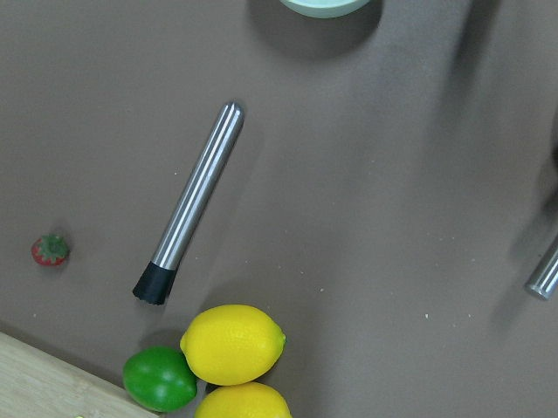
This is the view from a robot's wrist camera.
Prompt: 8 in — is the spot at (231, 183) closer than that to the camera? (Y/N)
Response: N

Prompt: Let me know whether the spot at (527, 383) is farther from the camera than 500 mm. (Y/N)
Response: N

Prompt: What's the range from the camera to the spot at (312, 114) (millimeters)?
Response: The depth is 395 mm.

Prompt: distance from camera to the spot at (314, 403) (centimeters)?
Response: The spot at (314, 403) sits about 37.5 cm away.

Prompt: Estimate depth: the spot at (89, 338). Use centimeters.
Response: It's roughly 41.0 cm from the lens.

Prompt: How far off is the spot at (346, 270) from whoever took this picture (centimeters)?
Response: Its depth is about 38.0 cm.

